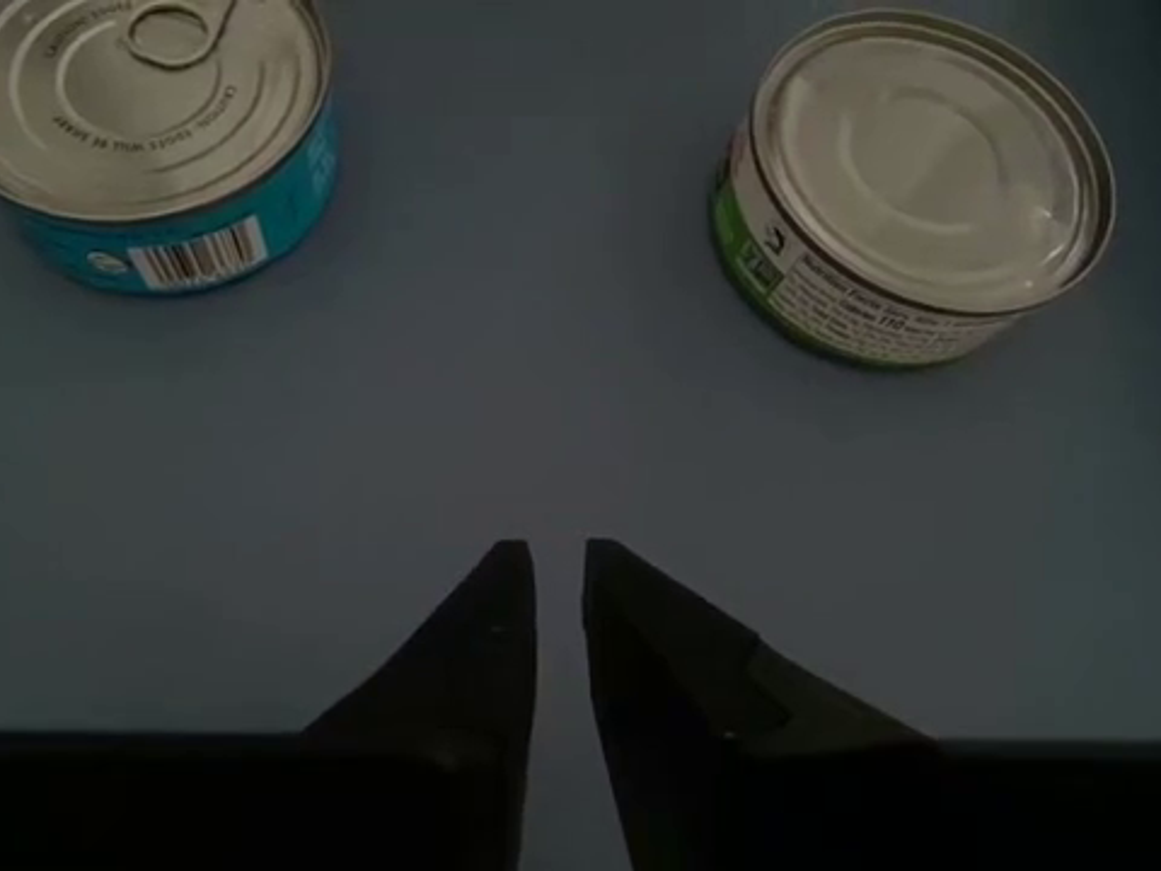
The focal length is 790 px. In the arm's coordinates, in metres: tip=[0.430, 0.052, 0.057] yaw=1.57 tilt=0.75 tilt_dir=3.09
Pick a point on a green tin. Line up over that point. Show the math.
Green tin: at (922, 170)
Where the gripper would land: (516, 637)
Gap right in the image ≈ 0.092 m
Gap up in the image ≈ 0.102 m
Image right, in the arm's axes = (cos(yaw), sin(yaw)) = (cos(1.57), sin(1.57)) = (0.001, 1.000)
Image up, in the arm's axes = (-sin(yaw), cos(yaw)) = (-1.000, 0.001)
Move = gap right × image right + gap up × image up = 0.092 × (0.001, 1.000) + 0.102 × (-1.000, 0.001) = (-0.102, 0.092) m
New position = tip + move = (0.430, 0.052) + (-0.102, 0.092) = (0.328, 0.144) m
Length of the move = √((-0.102)² + 0.092²) = 0.137 m
Lined up already (within 0.02 m)? 0.137 ≥ 0.02, so no
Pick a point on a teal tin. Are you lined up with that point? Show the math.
Teal tin: at (139, 110)
Where the gripper would land: (516, 637)
Gap right in the image ≈ -0.086 m
Gap up in the image ≈ 0.107 m
Image right, in the arm's axes = (cos(yaw), sin(yaw)) = (cos(1.57), sin(1.57)) = (0.001, 1.000)
Image up, in the arm's axes = (-sin(yaw), cos(yaw)) = (-1.000, 0.001)
Move = gap right × image right + gap up × image up = -0.086 × (0.001, 1.000) + 0.107 × (-1.000, 0.001) = (-0.107, -0.086) m
New position = tip + move = (0.430, 0.052) + (-0.107, -0.086) = (0.323, -0.034) m
Length of the move = √((-0.107)² + (-0.086)²) = 0.137 m
Lined up (within 0.02 m)? 0.137 ≥ 0.02, so no
